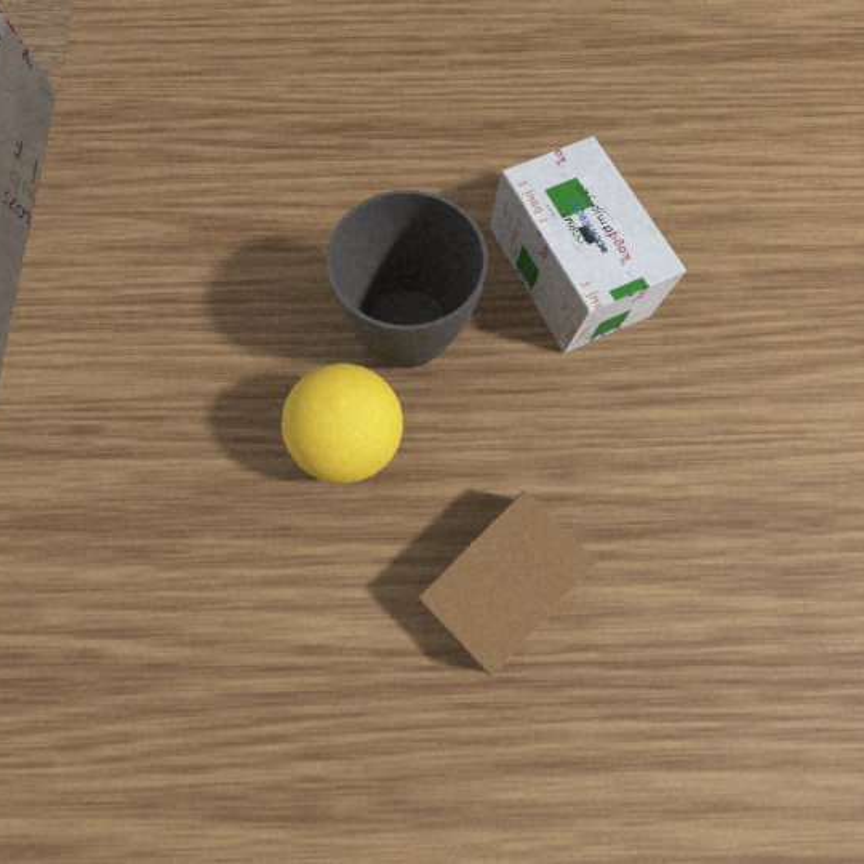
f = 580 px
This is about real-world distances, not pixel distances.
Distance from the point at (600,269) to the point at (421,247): 4.1in
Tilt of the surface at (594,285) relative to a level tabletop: 0 deg
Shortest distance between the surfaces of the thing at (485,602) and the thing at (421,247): 3.6in
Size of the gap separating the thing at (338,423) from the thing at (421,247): 0.5in
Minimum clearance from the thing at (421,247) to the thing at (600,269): 1.7in
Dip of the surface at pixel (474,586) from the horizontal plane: 0 deg
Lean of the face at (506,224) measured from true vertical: 0 deg
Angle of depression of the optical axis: 72 deg
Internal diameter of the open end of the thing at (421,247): 3.1in
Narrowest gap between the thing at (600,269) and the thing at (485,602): 4.0in
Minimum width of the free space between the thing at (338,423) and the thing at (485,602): 2.4in
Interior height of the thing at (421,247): 3.0in
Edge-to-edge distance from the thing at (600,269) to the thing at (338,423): 4.5in
